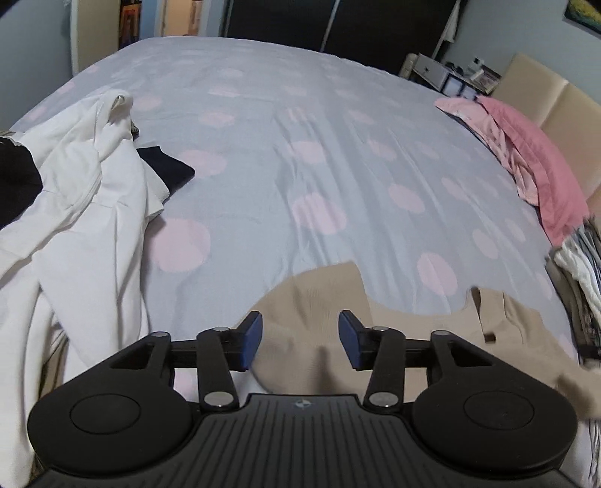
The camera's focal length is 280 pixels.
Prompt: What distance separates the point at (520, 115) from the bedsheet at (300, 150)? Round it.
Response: Looks like 40 in.

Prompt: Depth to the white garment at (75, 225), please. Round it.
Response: That's 7 in.

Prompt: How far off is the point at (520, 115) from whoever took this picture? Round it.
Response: That's 30 in.

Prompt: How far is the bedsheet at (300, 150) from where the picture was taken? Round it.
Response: Estimated at 17 in.

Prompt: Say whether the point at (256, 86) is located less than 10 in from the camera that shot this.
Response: no

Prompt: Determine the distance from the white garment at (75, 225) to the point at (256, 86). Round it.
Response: Approximately 22 in.

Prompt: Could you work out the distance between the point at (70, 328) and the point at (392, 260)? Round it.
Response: 13 in or so.

